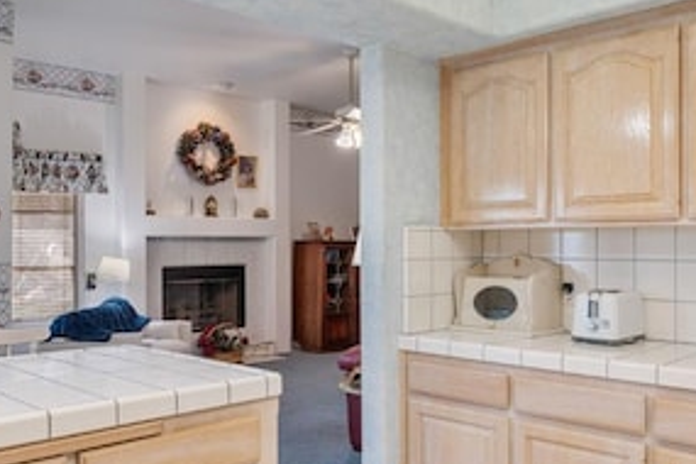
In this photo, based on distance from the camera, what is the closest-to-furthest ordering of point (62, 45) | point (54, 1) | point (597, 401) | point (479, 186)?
point (597, 401) < point (479, 186) < point (54, 1) < point (62, 45)

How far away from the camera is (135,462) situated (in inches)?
58.7

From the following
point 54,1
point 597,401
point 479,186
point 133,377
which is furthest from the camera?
point 54,1

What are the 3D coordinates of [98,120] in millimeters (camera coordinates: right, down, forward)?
(-2284, -1011, 6354)

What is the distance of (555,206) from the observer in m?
2.56

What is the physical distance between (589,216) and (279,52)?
12.4 ft

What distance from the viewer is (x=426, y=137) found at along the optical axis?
2.85 meters

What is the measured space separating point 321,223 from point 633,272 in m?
5.92

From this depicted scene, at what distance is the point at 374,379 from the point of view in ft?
8.93

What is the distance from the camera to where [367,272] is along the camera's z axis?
274 centimetres

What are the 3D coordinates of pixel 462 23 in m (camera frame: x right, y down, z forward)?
(0.38, -0.70, 2.40)

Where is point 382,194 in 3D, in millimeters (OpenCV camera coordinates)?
(124, -142, 2684)

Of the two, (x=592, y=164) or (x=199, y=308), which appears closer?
(x=592, y=164)

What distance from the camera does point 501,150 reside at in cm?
272

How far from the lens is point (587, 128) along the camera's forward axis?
97.7 inches

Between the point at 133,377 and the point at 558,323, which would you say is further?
the point at 558,323

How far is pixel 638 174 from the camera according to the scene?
2360mm

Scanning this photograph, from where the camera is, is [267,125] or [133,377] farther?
[267,125]

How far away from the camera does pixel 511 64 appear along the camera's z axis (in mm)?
2689

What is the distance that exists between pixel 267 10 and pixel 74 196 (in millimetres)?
4567

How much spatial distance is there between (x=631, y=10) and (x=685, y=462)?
4.54ft

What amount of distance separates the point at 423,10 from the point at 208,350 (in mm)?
4670

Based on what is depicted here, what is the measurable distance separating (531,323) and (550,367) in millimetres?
377
